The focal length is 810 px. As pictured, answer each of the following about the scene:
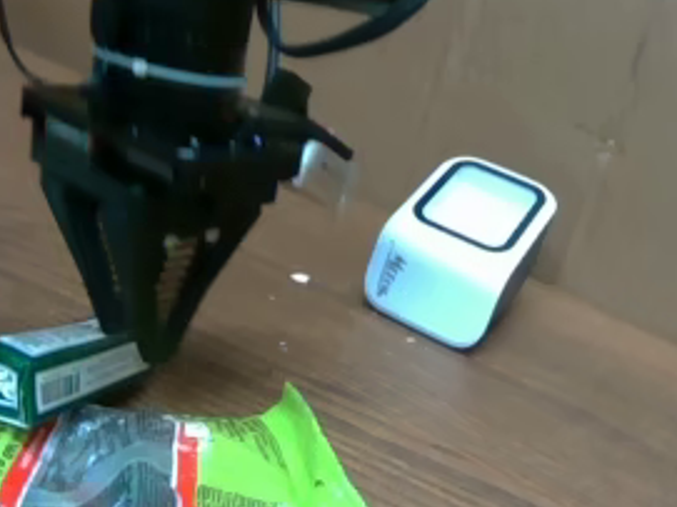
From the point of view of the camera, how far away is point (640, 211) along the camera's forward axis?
0.599m

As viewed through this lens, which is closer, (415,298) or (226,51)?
(226,51)

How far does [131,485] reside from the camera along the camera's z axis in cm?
30.7

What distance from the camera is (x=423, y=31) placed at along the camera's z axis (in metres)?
0.659

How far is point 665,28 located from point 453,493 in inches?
14.54

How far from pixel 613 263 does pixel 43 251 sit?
0.410 meters

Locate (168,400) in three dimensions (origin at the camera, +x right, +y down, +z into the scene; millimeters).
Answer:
(-84, 73, 412)

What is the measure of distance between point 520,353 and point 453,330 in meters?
0.057

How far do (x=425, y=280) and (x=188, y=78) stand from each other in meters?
0.259

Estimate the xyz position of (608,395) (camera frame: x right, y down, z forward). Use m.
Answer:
(0.175, 0.092, 0.511)

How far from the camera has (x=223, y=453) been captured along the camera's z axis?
0.333 metres

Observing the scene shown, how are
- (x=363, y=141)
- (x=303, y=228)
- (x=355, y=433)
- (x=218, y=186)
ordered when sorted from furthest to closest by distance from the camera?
(x=363, y=141) → (x=303, y=228) → (x=355, y=433) → (x=218, y=186)

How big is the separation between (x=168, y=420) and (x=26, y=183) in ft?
1.054

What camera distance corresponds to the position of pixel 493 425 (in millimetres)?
455

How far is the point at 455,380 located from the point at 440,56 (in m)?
0.292

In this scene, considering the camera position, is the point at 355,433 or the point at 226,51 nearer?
the point at 226,51

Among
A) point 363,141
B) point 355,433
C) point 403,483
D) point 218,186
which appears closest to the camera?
point 218,186

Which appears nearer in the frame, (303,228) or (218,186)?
(218,186)

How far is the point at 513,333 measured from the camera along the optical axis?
1.828ft

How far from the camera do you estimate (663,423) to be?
494 mm

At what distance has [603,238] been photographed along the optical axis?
61.9 centimetres

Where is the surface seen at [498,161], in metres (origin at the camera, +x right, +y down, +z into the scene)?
(0.131, -0.075, 0.651)

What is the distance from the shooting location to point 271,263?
1.880ft
